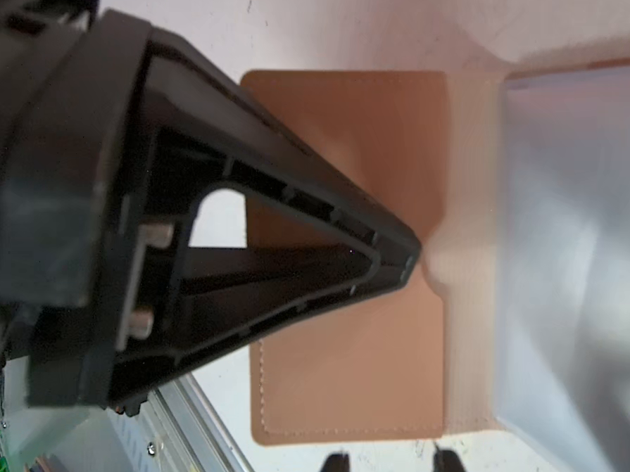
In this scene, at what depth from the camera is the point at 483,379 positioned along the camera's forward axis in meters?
0.149

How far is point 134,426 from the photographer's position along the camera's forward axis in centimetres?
39.8

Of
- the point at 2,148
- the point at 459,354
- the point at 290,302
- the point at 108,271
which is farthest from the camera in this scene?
the point at 459,354

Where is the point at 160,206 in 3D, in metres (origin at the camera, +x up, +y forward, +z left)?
(0.006, 0.099, 0.029)

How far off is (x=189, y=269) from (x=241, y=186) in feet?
0.122

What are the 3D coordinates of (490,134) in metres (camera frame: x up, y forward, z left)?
(0.029, 0.134, -0.053)

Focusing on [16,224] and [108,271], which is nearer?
[16,224]

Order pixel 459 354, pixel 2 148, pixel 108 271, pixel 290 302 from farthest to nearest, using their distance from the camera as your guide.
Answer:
pixel 459 354
pixel 290 302
pixel 108 271
pixel 2 148

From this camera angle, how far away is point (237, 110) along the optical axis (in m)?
0.106

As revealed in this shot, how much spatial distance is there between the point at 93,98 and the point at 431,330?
4.37 inches

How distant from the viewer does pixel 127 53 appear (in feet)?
0.308

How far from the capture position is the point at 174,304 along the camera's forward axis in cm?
11.9

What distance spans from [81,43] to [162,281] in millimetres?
48

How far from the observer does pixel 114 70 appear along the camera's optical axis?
0.284 feet

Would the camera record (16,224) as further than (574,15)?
No

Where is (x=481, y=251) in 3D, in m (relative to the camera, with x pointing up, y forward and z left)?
(-0.004, 0.141, -0.052)

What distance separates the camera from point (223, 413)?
0.297 metres

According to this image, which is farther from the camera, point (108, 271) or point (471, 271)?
point (471, 271)

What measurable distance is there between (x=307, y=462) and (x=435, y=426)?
0.105 m

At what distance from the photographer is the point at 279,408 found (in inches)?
5.85

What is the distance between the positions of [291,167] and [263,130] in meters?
0.011

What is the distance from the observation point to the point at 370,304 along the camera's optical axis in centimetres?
14.6
